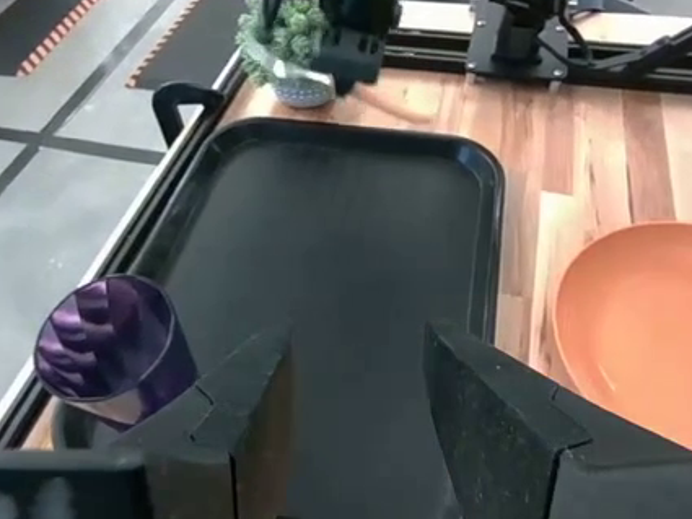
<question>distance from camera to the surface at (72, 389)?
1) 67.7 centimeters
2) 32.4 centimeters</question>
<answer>2) 32.4 centimeters</answer>
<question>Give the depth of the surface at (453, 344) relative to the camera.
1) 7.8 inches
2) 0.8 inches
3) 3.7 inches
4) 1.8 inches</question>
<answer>3) 3.7 inches</answer>
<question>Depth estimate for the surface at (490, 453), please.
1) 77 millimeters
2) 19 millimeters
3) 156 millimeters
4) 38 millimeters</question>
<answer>1) 77 millimeters</answer>
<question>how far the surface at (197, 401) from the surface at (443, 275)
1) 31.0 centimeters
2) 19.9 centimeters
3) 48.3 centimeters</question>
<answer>3) 48.3 centimeters</answer>
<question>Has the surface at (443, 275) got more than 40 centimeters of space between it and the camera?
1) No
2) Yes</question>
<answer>2) Yes</answer>
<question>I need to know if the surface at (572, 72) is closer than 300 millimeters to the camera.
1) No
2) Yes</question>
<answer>1) No</answer>
